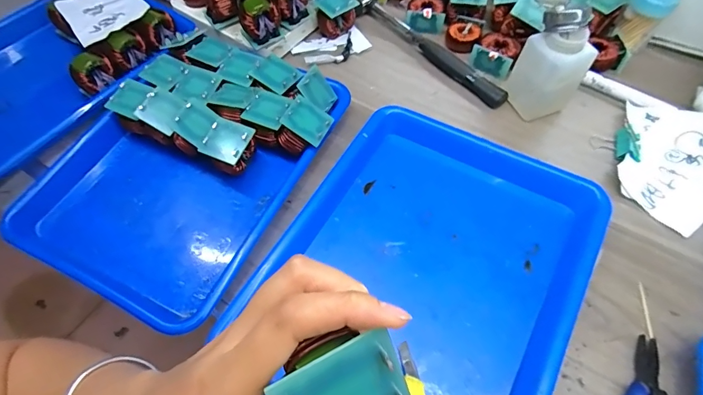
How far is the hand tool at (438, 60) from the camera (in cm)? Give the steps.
Edge pixels: (370, 4), (503, 103)
True size across the line of sight ≈ 21.7 cm
Size in pixels = √((503 - 370)² + (103 - 4)²) = 166 px
Focal length ≈ 390 px
Depth = focal length · true size / size in pixels = 390 · 21.7 / 166 = 51.0 cm
